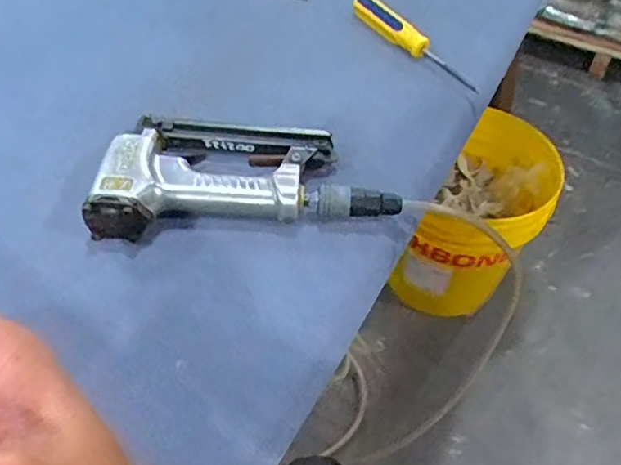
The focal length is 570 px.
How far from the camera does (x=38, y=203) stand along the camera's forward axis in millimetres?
487

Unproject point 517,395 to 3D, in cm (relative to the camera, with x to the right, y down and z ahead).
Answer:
(40.6, 32.1, 110.6)

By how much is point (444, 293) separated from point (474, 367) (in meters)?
0.163

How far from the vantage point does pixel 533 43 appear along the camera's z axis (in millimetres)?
1577

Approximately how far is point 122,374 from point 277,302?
4.79 inches

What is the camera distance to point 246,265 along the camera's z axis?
454mm

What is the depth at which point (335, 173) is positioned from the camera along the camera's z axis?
1.732 ft

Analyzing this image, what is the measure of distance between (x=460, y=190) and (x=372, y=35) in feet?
1.866

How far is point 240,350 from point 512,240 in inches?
30.52

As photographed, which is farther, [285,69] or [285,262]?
[285,69]

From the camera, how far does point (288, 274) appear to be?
458mm

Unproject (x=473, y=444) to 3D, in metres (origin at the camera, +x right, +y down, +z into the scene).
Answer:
(0.305, 0.399, 1.060)

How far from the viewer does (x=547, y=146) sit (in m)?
1.065

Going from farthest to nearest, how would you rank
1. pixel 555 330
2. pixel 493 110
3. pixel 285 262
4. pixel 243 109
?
1. pixel 555 330
2. pixel 493 110
3. pixel 243 109
4. pixel 285 262

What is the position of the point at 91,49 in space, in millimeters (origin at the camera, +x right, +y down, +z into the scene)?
(-238, -199, 623)

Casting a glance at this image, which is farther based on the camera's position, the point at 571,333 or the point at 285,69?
the point at 571,333

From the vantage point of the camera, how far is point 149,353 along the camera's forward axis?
40.5 cm

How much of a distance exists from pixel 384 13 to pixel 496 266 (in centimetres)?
58.7

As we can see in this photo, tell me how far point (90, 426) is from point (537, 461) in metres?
1.080

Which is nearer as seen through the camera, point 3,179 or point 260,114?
point 3,179

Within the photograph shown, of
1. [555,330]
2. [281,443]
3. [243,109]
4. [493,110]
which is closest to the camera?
[281,443]

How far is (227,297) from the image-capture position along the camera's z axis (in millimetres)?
438

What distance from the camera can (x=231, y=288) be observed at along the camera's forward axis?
0.443 metres
